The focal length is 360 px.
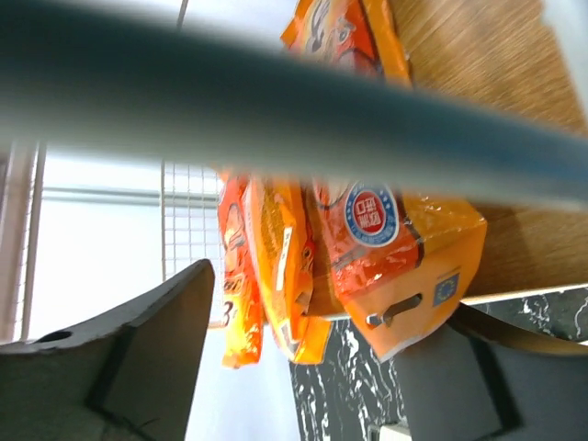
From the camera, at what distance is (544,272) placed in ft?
0.31

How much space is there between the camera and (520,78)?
0.10 metres

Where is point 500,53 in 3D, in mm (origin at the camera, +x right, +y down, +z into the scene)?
(59, -50, 104)

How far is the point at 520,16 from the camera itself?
100 millimetres

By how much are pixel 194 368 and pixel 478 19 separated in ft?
0.48

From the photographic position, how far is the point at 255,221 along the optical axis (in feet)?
0.69

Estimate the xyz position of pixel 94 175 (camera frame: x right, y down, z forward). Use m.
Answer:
(-0.420, -0.102, 0.736)

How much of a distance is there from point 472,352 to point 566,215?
47 mm

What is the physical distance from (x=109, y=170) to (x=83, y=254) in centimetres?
17.9

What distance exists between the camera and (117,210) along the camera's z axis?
77.9cm

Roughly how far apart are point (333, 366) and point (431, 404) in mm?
558

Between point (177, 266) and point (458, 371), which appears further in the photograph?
point (177, 266)

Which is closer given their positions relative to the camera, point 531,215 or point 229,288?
point 531,215

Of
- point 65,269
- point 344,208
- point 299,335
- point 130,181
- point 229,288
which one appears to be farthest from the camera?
point 130,181

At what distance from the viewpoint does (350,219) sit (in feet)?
0.39

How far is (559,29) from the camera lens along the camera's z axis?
0.296 ft

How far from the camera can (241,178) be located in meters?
0.26
